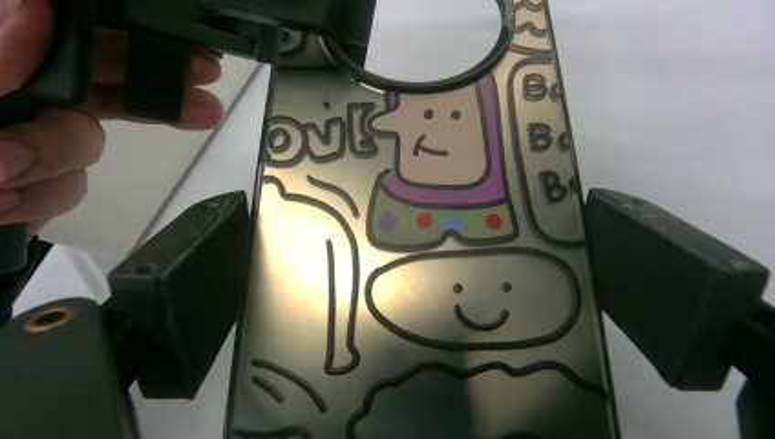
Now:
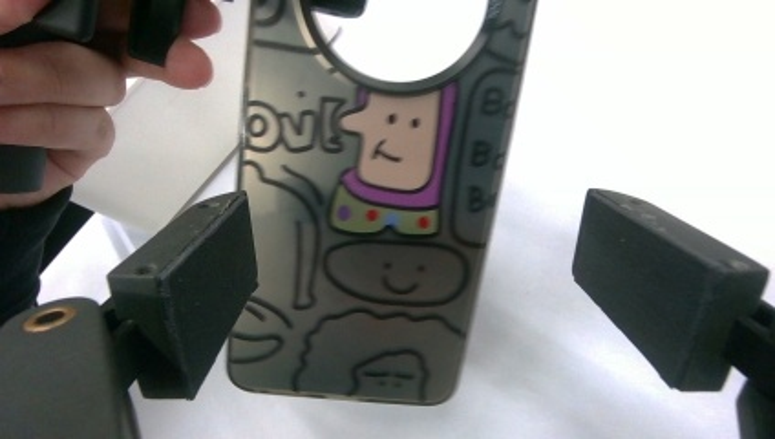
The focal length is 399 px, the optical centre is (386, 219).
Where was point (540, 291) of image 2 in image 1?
hidden
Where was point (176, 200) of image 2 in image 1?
[140, 218]
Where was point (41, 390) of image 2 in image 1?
on the gripper
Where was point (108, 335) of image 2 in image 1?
on the gripper
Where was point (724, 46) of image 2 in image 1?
out of view
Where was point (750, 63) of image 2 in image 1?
out of view
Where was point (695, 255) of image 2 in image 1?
on the gripper
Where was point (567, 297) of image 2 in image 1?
hidden
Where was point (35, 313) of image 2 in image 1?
on the gripper
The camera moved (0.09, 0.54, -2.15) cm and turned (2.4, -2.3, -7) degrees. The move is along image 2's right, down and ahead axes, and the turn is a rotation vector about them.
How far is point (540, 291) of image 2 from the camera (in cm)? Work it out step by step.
In image 1: hidden, so can't triangulate
Depth by eye ≈ 17.3 cm
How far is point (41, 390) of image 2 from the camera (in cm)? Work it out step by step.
In image 1: it moves with the camera, so can't triangulate
Depth by eye ≈ 4.8 cm
